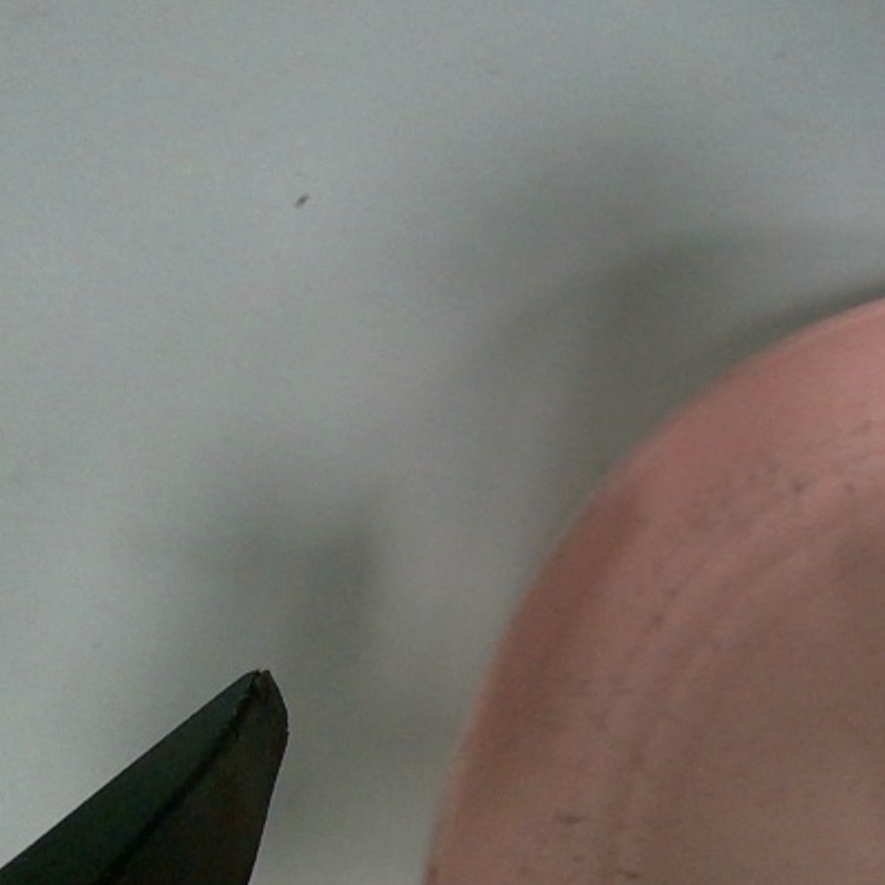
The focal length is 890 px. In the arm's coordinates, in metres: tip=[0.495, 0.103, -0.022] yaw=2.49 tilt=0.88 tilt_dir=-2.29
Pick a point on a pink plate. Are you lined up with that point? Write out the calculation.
Pink plate: pixel (729, 802)
Going straight down, the gripper lands at: (575, 716)
Offset right in the image ~ 0.029 m
Offset up in the image ~ -0.012 m
Image right, in the arm's axes = (cos(yaw), sin(yaw)) = (cos(2.49), sin(2.49)) = (-0.795, 0.606)
Image up, in the arm's axes = (-sin(yaw), cos(yaw)) = (-0.606, -0.795)
Move = offset right * image right + offset up * image up = 0.029 * (-0.795, 0.606) + (-0.012) * (-0.606, -0.795) = (-0.016, 0.027) m
New position = tip + move = (0.495, 0.103) + (-0.016, 0.027) = (0.479, 0.130) m
Length of the move = sqrt((-0.016)**2 + 0.027**2) = 0.031 m
Lined up (within 0.02 m)? 0.031 >= 0.02, so no
